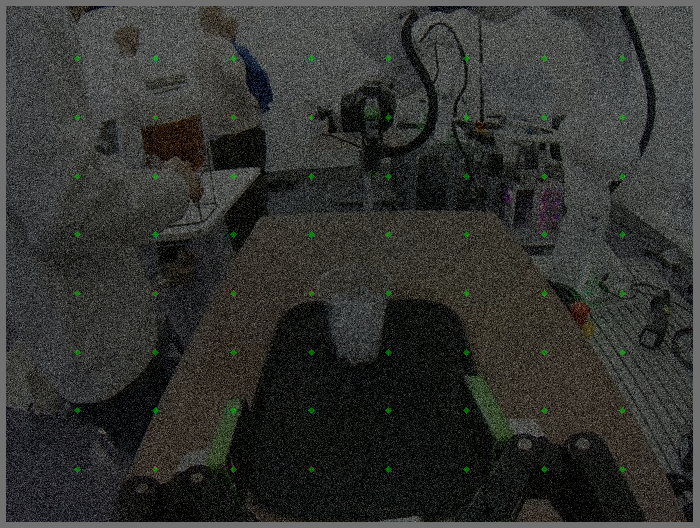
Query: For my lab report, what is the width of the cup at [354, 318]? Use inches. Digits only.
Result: 3
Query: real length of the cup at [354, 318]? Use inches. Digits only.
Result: 5
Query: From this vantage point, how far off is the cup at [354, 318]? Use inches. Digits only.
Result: 17
